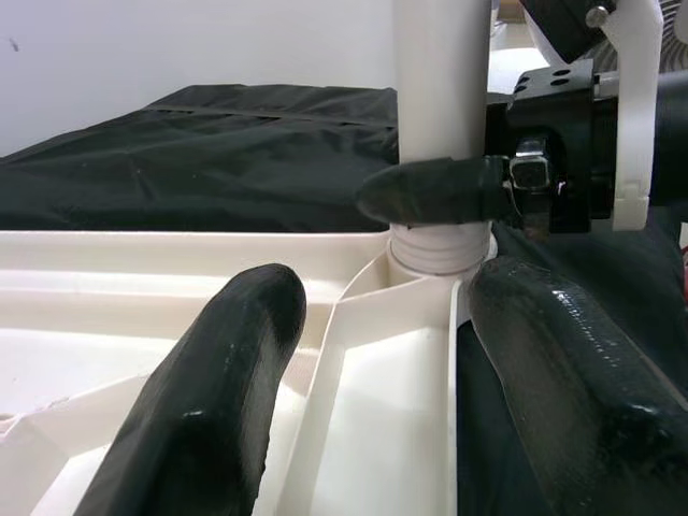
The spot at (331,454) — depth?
15.2 centimeters
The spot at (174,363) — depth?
6.2 centimeters
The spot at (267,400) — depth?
7.1 centimeters
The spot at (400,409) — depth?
16.3 centimeters
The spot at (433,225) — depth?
16.5 centimeters
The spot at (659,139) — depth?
12.8 centimeters
